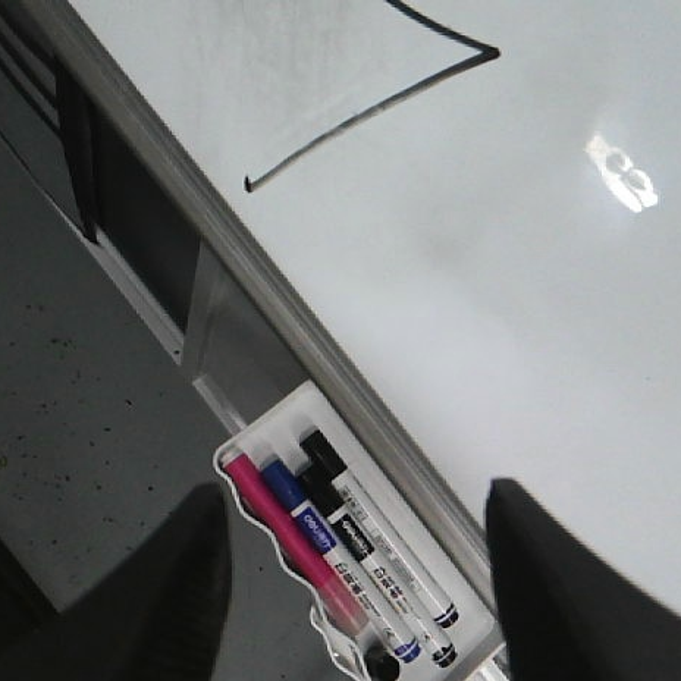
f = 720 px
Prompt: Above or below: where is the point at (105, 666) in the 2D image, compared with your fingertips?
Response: Below

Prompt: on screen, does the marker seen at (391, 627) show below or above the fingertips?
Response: Below

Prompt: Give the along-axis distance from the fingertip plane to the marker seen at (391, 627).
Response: Approximately 24.2 cm

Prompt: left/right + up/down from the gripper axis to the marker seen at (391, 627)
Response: Right 1.8 cm, down 24.1 cm

